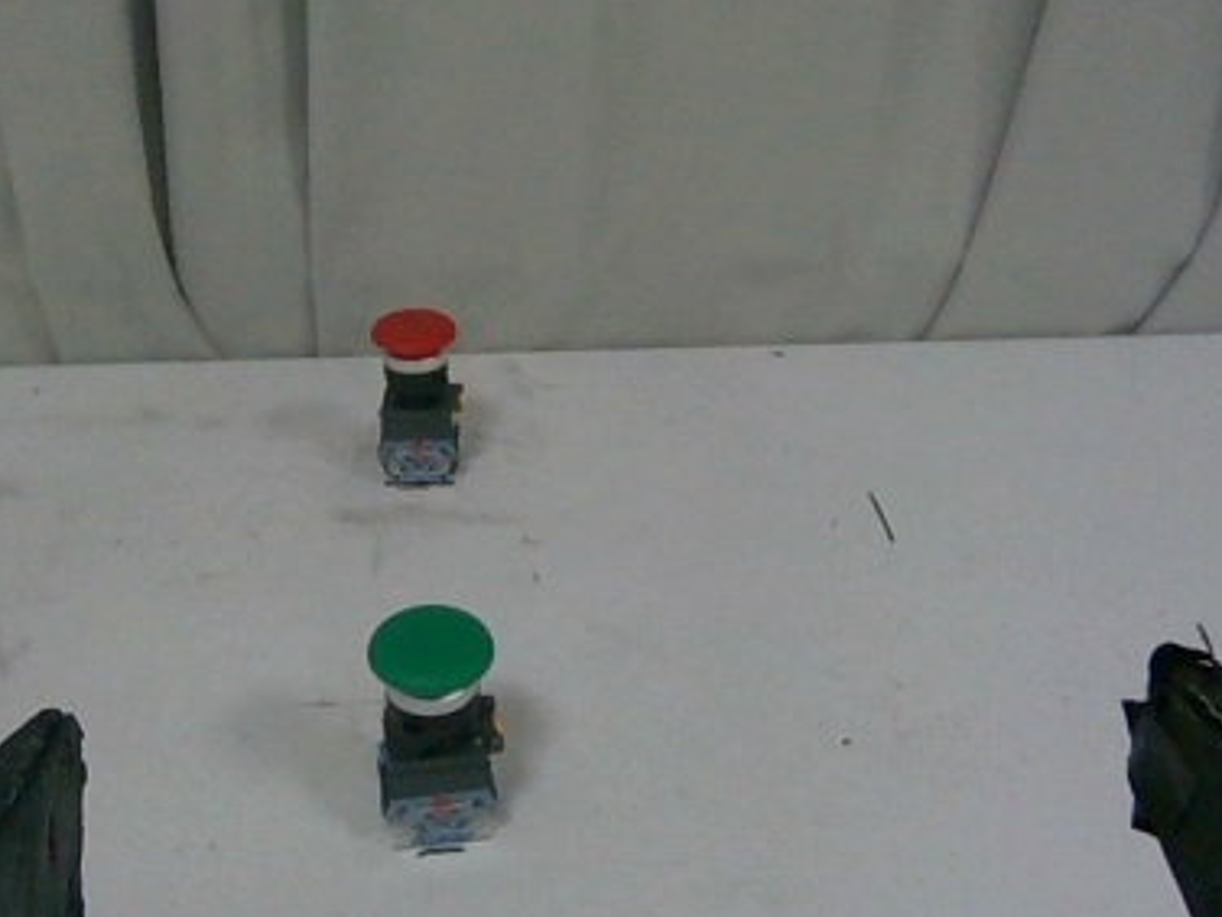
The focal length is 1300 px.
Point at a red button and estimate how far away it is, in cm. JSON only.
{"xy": [414, 336], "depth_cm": 56.9}
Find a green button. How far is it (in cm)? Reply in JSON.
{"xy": [430, 651], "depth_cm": 39.4}
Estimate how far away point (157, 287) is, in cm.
67.4
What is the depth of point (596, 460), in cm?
61.5
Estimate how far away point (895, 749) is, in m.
0.453
